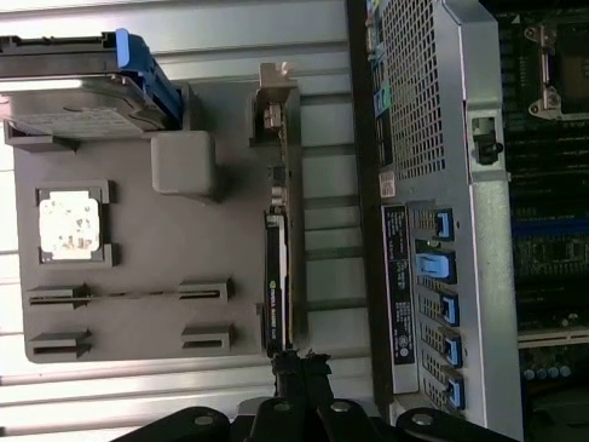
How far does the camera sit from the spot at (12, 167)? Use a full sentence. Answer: Measured from the camera, the spot at (12, 167) is 36.0 centimetres away.
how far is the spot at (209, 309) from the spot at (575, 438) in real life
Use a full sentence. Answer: The spot at (575, 438) and the spot at (209, 309) sit about 25.5 centimetres from each other.
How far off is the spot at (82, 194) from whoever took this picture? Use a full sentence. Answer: From the viewpoint of this photo, the spot at (82, 194) is 34.4 centimetres away.
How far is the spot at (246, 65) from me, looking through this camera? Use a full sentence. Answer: The image puts the spot at (246, 65) at a depth of 36.9 centimetres.
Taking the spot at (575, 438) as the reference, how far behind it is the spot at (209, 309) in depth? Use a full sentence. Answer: Taking the spot at (575, 438) as the reference, the spot at (209, 309) is farther away by 7.0 centimetres.
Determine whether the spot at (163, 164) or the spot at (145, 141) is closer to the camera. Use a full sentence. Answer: Depth-wise, of the spot at (163, 164) and the spot at (145, 141), the nearer is the spot at (163, 164).
